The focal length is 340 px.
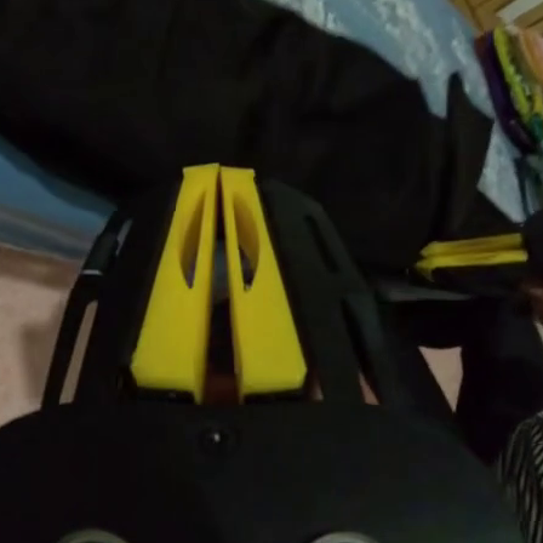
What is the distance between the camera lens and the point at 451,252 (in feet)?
1.803

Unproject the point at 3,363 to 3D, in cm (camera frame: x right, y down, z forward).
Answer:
(-76.0, 32.0, 80.8)

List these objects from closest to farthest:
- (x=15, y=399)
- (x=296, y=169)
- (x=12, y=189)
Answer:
1. (x=12, y=189)
2. (x=296, y=169)
3. (x=15, y=399)

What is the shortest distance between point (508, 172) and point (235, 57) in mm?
1199

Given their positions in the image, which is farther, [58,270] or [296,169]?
[58,270]

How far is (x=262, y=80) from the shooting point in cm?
36.6

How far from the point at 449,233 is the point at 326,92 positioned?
0.408 metres

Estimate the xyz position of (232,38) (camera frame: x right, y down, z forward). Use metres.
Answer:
(-0.043, -0.288, 0.357)

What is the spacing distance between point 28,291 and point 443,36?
1637 mm

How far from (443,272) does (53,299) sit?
99.5 cm

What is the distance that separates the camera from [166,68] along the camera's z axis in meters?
0.302

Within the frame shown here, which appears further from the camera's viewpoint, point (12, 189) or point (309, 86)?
point (309, 86)

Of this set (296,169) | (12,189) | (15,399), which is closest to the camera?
(12,189)

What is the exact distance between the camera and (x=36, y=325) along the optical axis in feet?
2.850

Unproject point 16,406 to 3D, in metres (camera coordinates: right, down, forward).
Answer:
(-0.729, 0.459, 0.826)

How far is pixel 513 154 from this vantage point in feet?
3.917

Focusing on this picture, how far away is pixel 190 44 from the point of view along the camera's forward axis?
0.323 meters

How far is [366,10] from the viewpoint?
66.7 centimetres

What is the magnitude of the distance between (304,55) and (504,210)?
3.081ft

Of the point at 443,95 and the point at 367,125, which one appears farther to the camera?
the point at 443,95

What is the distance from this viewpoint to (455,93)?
2.853 feet

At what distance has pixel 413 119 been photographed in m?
0.559

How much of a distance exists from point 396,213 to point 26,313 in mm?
995
